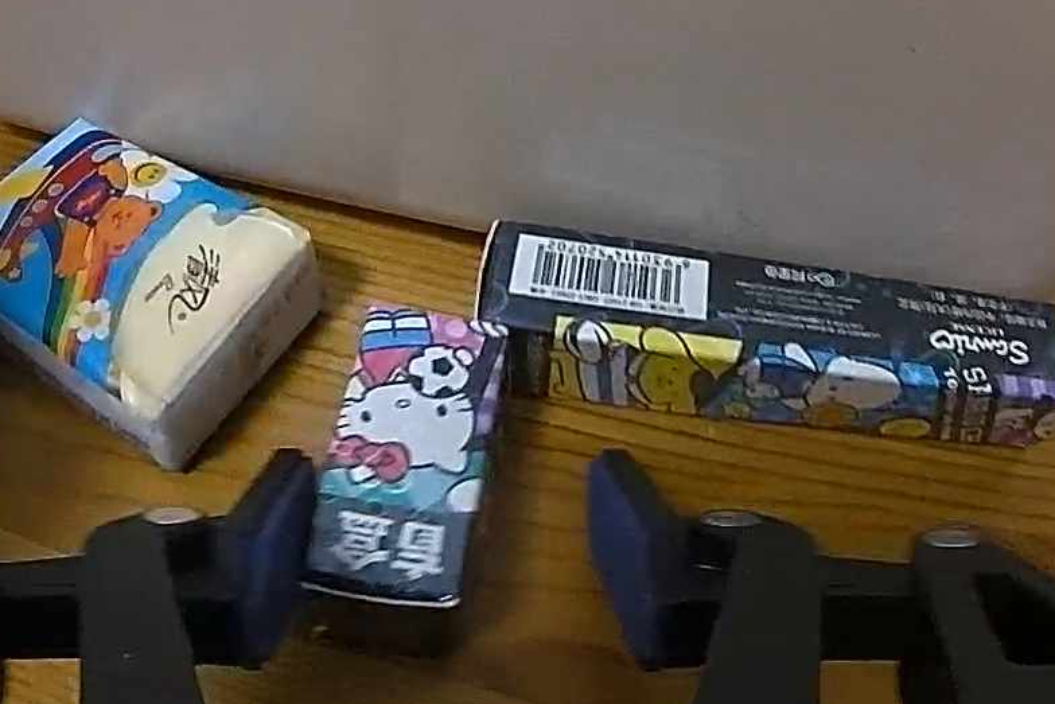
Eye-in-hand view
Operator: Assuming grippers parked at each side edge of the image and the closer one picks things up, will the left gripper pick up the long dark carton at 787,343?
Robot: no
Operator: Does nudging the cartoon-cat pack at 411,455 on its right side, as the camera sees it, move it farther or closer, relative to the colourful tissue pack at 132,287?
Robot: closer
